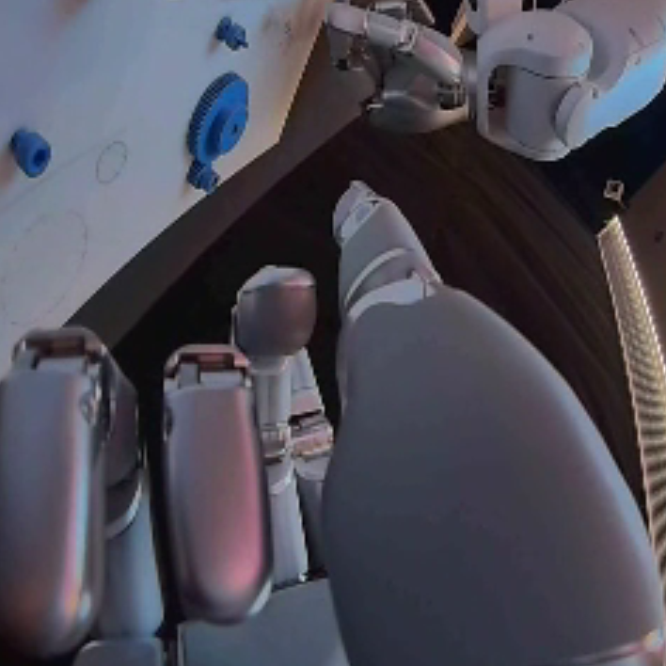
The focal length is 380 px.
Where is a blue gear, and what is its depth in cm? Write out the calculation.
Pixel: (218, 119)
Opposite edges: (189, 179), (241, 76)
Span in the image = √((241 - 189)² + (179 - 76)²) = 115 px
Real span ≈ 7.7 cm
Distance from the camera = focal length × real span / span in the image = 380 × 7.7 / 115 = 25.4 cm
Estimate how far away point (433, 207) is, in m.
1.379
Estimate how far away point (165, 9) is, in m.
0.150
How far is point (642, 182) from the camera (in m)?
2.672
